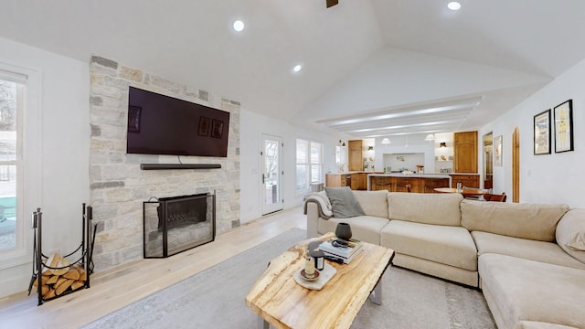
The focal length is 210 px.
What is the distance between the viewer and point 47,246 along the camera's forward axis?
2258mm

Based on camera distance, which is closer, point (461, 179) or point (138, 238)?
point (138, 238)

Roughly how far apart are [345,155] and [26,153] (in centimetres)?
932

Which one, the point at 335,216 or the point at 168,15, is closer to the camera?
the point at 168,15

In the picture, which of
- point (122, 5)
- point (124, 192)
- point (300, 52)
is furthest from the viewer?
point (300, 52)

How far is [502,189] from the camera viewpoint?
499 centimetres

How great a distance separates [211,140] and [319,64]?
8.31 feet

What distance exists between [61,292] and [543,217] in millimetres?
4933

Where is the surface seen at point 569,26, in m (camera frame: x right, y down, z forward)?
(2.70, -1.34, 2.08)

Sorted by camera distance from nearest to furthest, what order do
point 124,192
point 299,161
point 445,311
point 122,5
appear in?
point 445,311
point 122,5
point 124,192
point 299,161

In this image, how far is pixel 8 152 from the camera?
6.84ft

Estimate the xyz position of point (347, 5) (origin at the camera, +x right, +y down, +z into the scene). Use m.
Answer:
(0.83, -2.40, 3.21)

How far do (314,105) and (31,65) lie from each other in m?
4.52

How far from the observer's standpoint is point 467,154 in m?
7.37

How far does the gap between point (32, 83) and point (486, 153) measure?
32.2ft

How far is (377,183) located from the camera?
283 inches

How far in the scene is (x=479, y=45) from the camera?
2975mm

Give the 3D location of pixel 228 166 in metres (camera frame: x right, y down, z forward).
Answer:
(-1.24, 0.04, 4.12)

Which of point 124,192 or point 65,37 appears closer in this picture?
point 65,37

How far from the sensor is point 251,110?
4.66 meters

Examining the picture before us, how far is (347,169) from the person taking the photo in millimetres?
9906

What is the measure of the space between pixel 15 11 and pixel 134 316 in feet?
9.37

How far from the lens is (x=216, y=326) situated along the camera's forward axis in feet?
5.45
